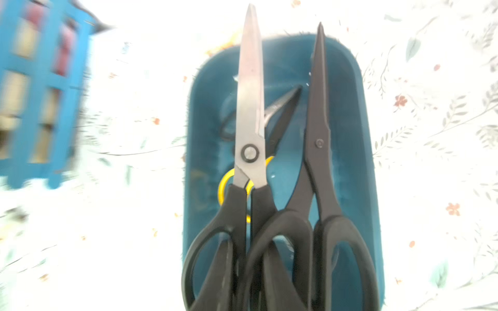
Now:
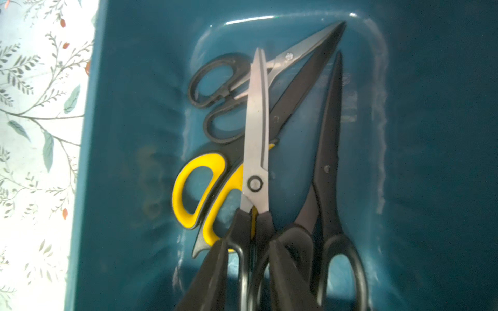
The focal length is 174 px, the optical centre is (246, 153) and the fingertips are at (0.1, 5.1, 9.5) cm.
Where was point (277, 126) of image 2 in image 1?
[273, 146]
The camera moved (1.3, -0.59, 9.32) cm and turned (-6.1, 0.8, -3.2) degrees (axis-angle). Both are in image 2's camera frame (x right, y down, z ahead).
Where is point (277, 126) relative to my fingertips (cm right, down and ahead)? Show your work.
Same point in image 1: (273, 146)
Lens distortion: small
With the camera's turn undone = (273, 146) rotated by (6.1, -0.8, 3.2) degrees = (272, 129)
Disparity in x = 272 − 277 = -5 px, too small to triangulate
Estimated depth ≈ 12.3 cm
Right of the camera = (x − centre x) × depth / focal length = (277 − 246) × 12.3 / 174 = 2.2 cm
Down from the camera = (y − centre y) × depth / focal length = (126 − 153) × 12.3 / 174 = -1.9 cm
From the fingertips = (right, down, depth) − fingertips = (2.2, -1.9, 12.3) − (0.1, 5.1, 9.5) = (2.1, -7.0, 2.8) cm
Between the fingers? no
